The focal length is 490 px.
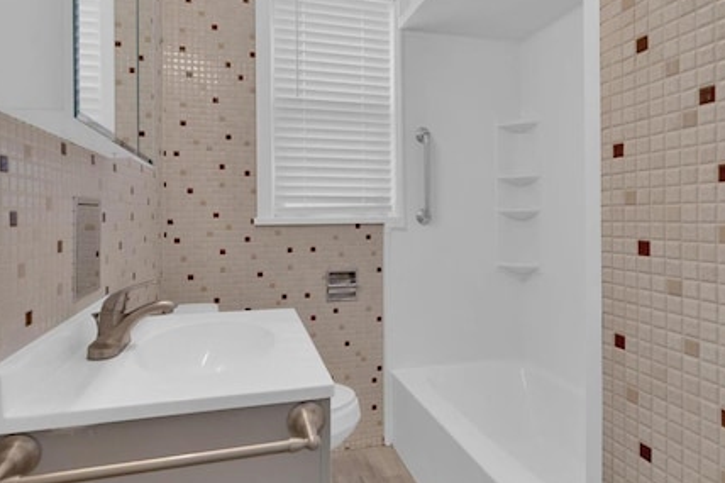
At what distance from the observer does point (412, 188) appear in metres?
2.40

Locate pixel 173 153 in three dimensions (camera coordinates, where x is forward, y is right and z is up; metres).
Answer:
(2.18, -0.84, 0.39)

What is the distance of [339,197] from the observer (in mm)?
2411

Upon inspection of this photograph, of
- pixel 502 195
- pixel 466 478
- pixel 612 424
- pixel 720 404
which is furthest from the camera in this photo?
pixel 502 195

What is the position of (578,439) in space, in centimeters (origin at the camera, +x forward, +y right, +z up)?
(214, 92, -84)

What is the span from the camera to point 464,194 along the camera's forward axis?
2475mm

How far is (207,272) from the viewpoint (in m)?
2.25

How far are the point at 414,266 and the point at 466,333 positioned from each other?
1.46 ft

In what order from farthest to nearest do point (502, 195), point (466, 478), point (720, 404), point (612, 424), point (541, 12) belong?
point (502, 195)
point (541, 12)
point (466, 478)
point (612, 424)
point (720, 404)

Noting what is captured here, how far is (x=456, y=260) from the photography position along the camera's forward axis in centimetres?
248

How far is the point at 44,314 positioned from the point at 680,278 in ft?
3.72

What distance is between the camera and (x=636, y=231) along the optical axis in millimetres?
836

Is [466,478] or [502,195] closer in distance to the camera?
[466,478]

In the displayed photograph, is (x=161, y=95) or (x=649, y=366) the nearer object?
(x=649, y=366)

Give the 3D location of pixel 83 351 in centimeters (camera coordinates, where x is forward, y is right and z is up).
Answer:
(109, -60, -24)

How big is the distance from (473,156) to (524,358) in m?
1.07

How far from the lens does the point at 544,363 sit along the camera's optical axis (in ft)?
7.97

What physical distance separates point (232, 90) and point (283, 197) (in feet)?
1.78

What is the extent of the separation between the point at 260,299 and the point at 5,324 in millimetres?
1494

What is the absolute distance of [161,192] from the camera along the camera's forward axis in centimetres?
217

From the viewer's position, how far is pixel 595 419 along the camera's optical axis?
0.95 m

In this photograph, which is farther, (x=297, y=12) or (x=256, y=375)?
(x=297, y=12)

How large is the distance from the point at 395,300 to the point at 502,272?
593 mm
